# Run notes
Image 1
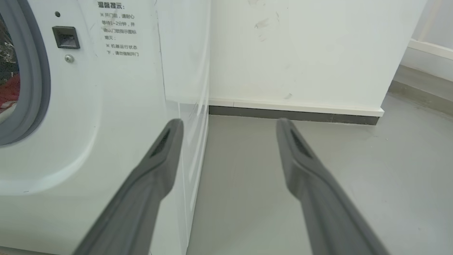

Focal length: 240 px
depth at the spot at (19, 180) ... 36.9 cm.
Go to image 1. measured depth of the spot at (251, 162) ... 77.7 cm.
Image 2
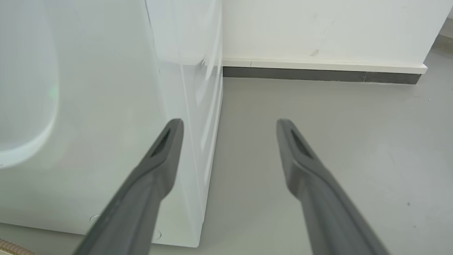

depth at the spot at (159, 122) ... 21.2 cm.
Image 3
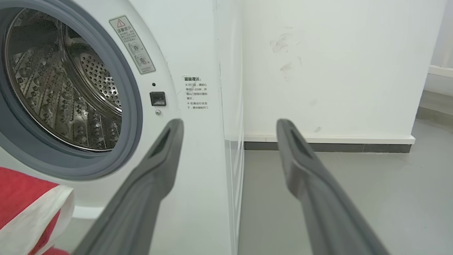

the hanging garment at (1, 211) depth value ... 23.3 cm.
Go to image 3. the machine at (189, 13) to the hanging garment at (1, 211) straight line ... 28.8 cm.
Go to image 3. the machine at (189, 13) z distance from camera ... 27.5 cm.
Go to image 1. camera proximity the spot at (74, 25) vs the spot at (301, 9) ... The spot at (74, 25).
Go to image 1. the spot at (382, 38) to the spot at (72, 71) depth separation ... 52.1 cm.
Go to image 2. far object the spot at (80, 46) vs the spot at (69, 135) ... The spot at (69, 135).
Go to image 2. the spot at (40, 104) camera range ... 23.4 cm.
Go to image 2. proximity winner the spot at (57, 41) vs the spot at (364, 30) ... The spot at (57, 41).
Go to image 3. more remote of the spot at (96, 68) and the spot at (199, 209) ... The spot at (96, 68).
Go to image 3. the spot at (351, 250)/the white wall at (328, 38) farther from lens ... The white wall at (328, 38).
